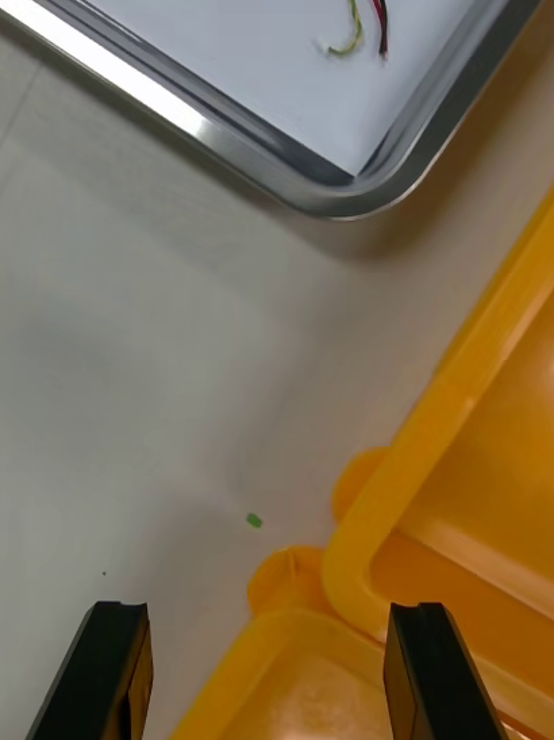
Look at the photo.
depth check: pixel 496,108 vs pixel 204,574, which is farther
pixel 204,574
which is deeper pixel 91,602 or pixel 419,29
It's pixel 91,602.
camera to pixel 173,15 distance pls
That's 8.9 inches.
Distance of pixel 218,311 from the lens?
Around 9.5 inches.
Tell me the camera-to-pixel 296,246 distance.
Looks like 9.1 inches.
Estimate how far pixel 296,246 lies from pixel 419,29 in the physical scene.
4.1 inches
